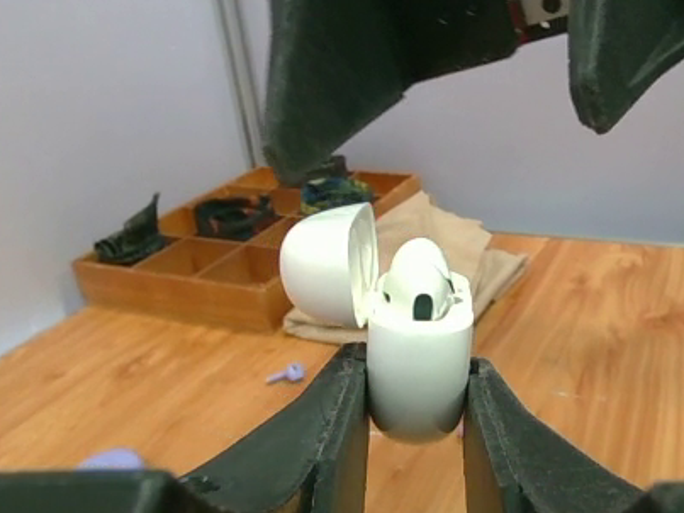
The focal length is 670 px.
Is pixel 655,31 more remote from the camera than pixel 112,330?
no
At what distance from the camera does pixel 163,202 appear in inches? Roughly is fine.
35 inches
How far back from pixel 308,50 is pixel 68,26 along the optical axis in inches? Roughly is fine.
22 inches
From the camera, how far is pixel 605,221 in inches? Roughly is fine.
32 inches
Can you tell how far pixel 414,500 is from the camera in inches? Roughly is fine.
16 inches
